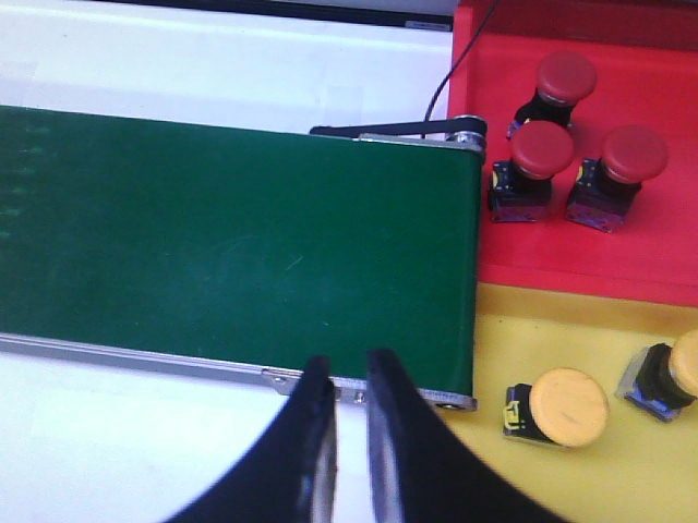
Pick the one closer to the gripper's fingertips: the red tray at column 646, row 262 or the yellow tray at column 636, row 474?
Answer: the yellow tray
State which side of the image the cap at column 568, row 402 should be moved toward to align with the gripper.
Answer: left
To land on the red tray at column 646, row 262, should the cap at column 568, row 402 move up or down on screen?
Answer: up
